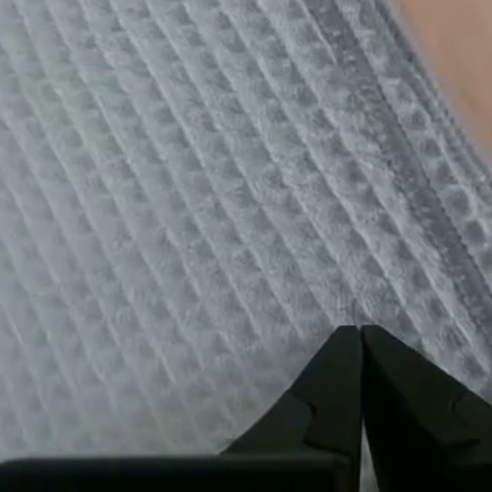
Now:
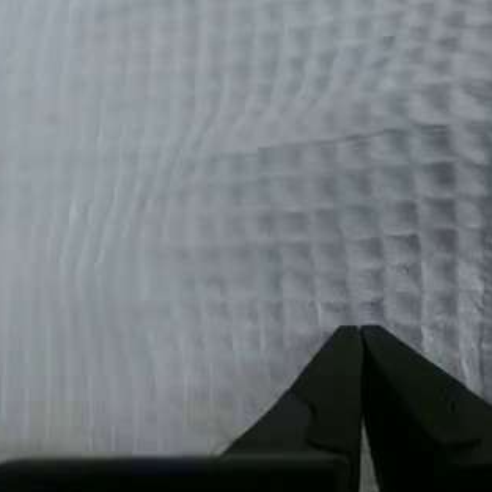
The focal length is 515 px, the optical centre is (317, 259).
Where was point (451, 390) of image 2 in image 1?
on the gripper
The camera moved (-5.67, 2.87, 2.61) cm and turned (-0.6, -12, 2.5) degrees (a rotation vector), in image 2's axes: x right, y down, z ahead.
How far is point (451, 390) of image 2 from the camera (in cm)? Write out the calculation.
Same point in image 1: it moves with the camera, so can't triangulate
Depth: about 7.5 cm
